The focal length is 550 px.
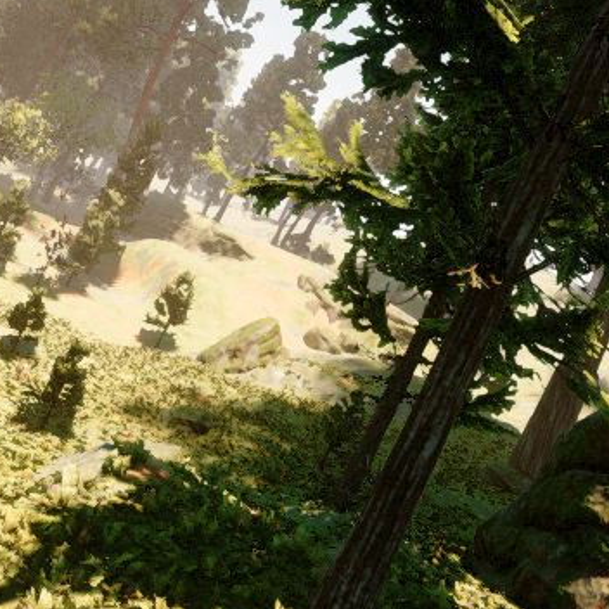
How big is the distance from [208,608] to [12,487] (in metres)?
4.10

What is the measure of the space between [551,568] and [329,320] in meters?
49.9

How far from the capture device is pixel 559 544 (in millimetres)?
14042

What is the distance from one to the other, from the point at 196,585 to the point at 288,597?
1.28m

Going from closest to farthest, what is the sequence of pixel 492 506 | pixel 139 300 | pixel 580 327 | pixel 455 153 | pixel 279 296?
pixel 580 327 → pixel 455 153 → pixel 492 506 → pixel 139 300 → pixel 279 296

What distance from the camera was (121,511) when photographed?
9.33m

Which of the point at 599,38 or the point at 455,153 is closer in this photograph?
the point at 599,38

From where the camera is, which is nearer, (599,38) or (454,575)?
(599,38)

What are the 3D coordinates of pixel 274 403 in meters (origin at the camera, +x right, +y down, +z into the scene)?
(-1.88, 5.25, 31.29)

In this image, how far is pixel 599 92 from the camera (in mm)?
7352

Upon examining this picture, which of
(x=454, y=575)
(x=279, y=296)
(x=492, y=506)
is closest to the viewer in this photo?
(x=454, y=575)

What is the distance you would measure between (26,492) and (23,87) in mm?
71606

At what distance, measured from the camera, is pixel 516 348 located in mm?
9922

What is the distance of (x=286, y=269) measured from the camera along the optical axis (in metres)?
66.5

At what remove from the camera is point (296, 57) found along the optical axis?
73954mm

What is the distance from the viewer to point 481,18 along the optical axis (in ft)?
20.7

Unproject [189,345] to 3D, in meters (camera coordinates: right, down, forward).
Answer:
(-9.38, 3.06, 43.98)

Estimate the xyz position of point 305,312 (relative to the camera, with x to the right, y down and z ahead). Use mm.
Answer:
(-298, 526, 62920)

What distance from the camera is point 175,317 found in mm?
40978

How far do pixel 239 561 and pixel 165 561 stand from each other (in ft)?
4.51

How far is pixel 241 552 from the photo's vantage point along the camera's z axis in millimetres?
9395

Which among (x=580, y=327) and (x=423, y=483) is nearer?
(x=423, y=483)

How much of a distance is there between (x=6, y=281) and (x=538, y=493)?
3629cm
